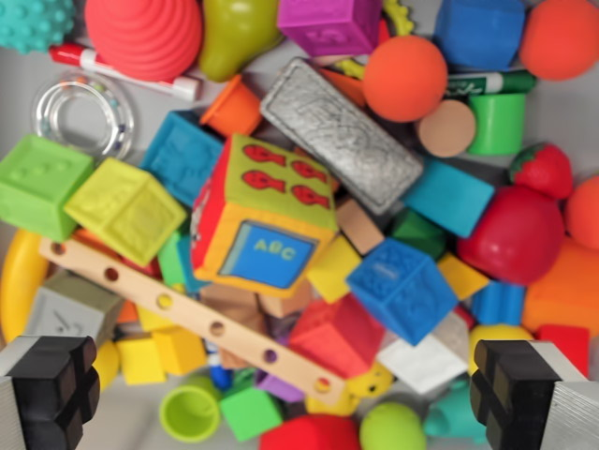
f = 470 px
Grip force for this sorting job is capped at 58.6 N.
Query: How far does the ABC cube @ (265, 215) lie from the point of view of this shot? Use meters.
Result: 0.289
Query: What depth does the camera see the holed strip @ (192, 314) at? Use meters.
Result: 0.397
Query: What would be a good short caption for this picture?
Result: Gripper over a colourful toy jumble
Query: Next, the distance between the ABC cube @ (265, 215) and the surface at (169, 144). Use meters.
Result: 0.123
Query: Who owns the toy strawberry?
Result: Can't tell from the photo.
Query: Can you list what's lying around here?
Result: There are colourful blocks, balls, a soft cube with letters, a wooden strip with holes, a silvery brick, a clear ring, markers, a toy pear and a strawberry.
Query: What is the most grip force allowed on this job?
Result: The grip force is capped at 58.6 N.
